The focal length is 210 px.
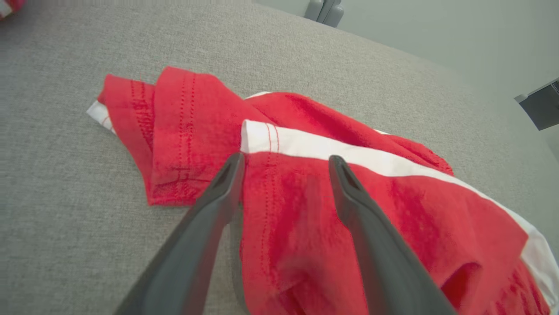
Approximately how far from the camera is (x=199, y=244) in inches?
2.55

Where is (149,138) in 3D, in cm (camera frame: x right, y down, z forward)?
(-7.7, -0.7, 12.6)

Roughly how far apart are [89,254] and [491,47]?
110.8 cm

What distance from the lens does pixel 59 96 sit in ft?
0.462

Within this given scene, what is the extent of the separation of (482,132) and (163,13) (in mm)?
434

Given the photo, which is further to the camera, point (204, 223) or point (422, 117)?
point (422, 117)

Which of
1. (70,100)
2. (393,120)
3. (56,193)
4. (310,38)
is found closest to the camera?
(56,193)

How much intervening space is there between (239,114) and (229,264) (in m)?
0.093

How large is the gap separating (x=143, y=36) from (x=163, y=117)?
0.118 meters

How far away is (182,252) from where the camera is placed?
6.1 cm

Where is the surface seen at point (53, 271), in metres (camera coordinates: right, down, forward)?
(-0.120, 0.065, 0.105)

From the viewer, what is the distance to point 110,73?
0.524 feet

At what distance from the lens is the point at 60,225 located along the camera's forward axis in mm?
113

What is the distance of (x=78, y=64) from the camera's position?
155 millimetres

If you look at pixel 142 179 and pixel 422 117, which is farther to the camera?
pixel 422 117

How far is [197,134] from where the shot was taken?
12.5cm

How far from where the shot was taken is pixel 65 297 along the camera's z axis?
10.3 cm

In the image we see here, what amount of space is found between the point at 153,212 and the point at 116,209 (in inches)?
0.81

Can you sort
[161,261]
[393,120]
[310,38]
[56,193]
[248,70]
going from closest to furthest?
[161,261] → [56,193] → [248,70] → [393,120] → [310,38]

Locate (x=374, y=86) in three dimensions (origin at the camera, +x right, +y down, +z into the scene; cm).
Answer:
(11.6, -7.7, 25.8)

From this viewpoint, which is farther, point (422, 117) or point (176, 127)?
point (422, 117)

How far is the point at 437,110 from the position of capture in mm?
282

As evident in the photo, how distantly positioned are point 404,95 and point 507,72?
0.932 m
